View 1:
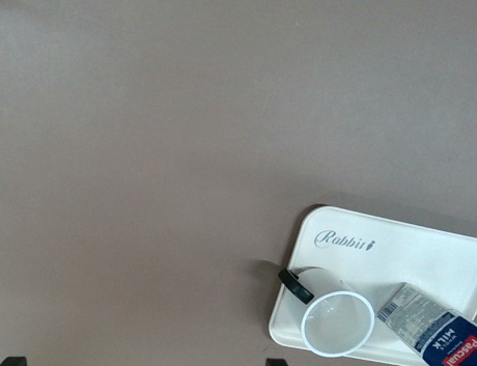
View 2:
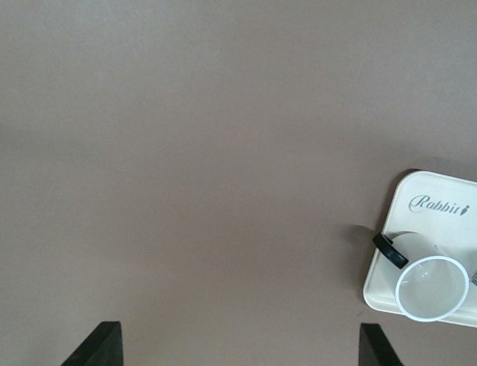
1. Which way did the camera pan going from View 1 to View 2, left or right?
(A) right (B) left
(B)
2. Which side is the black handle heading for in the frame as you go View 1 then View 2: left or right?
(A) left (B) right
(B)
